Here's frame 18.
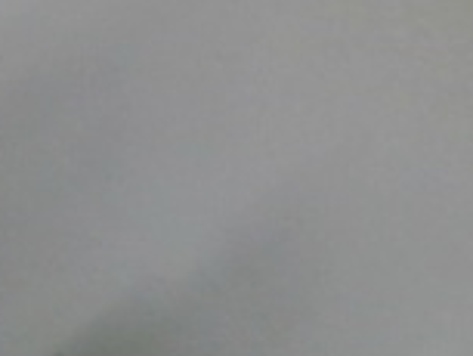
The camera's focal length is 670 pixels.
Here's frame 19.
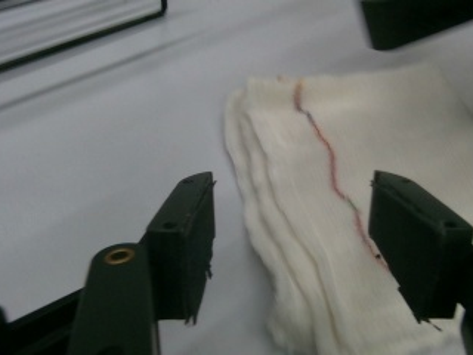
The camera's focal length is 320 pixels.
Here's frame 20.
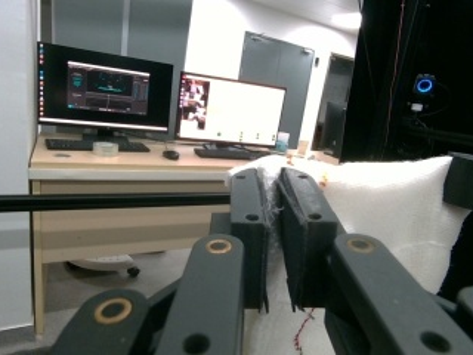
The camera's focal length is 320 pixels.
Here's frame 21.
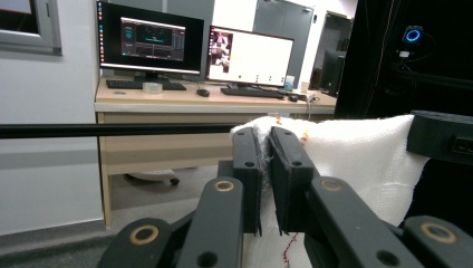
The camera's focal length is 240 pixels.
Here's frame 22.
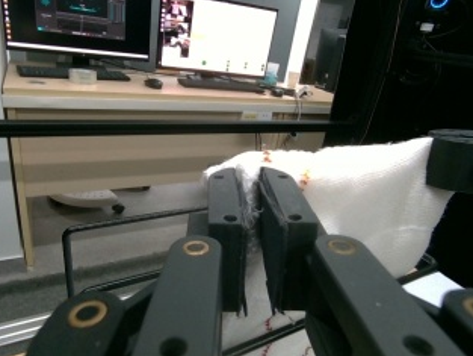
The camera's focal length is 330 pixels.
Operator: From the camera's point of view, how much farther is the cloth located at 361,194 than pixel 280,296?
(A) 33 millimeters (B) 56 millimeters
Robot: B
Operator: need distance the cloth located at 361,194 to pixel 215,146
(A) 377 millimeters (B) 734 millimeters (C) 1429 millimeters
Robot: C
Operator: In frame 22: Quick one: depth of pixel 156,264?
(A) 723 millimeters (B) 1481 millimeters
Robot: B
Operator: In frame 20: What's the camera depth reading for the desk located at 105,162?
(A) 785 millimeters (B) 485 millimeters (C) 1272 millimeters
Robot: C
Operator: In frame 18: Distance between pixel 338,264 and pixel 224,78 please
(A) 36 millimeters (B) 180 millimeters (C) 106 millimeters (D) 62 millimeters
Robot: D
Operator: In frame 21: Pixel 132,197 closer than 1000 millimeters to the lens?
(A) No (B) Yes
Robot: A
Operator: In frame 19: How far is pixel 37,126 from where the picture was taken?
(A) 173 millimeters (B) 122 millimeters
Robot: A
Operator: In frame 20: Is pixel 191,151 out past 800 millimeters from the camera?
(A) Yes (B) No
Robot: A
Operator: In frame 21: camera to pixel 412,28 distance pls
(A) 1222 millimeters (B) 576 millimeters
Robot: A
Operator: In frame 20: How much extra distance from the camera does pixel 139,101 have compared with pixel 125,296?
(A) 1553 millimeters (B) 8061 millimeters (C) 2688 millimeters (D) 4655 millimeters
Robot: A
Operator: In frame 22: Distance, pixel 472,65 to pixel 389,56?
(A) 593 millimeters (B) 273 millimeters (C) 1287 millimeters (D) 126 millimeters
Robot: B
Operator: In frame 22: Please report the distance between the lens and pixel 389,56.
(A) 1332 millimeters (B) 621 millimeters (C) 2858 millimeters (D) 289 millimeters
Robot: A
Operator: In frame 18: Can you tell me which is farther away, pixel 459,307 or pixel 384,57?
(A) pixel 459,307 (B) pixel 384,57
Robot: B
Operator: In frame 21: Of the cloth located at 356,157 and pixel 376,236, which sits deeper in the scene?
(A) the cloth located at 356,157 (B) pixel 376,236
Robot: A
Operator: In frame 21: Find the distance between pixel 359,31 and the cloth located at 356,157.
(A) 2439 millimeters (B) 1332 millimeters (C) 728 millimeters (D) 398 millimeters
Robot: B
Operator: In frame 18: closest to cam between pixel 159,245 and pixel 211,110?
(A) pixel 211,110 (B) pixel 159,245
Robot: B
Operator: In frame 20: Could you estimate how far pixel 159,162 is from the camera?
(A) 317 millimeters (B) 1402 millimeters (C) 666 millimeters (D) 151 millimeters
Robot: B
